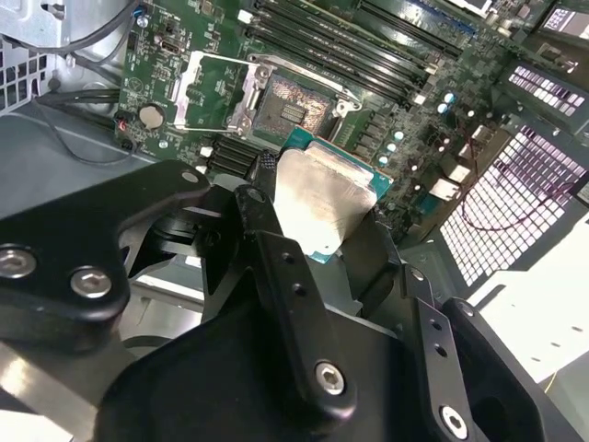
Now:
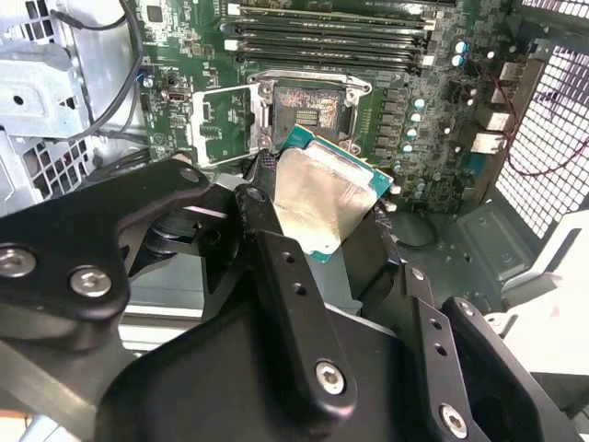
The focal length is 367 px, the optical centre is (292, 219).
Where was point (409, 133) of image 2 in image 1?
[380, 159]
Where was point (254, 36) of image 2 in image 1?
[269, 17]
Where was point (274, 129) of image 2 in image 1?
[258, 114]
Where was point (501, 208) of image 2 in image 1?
[440, 250]
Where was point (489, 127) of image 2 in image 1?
[450, 176]
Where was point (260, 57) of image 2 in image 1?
[268, 40]
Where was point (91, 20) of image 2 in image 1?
out of view
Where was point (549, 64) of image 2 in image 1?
[515, 139]
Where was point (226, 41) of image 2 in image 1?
[242, 11]
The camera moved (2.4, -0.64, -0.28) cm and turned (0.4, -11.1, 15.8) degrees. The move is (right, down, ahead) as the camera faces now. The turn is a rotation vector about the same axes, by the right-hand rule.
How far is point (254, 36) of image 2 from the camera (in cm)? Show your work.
In image 1: (269, 17)
Lens distortion: small
Without the rotation = (269, 17) rotated by (-0.4, 11.1, -15.8) degrees = (286, 26)
Disparity in x = 286 - 254 = 32 px
Pixels from centre = 286 - 292 = -6 px
Depth = (focal length * move right - pixels from centre * move ahead) / disparity = (367 * 2.4 - (-6) * (-0.28)) / 32 = (880.8 - 1.68) / 32 = 879.12 / 32 = 27.5 cm
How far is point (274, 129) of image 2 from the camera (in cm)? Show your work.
In image 1: (258, 114)
Lens distortion: small
Without the rotation = (258, 114) rotated by (-0.4, 11.1, -15.8) degrees = (302, 121)
Disparity in x = 302 - 274 = 28 px
Pixels from centre = 302 - 292 = 10 px
Depth = (focal length * move right - pixels from centre * move ahead) / disparity = (367 * 2.4 - 10 * (-0.28)) / 28 = (880.8 - (-2.8)) / 28 = 883.6 / 28 = 31.6 cm
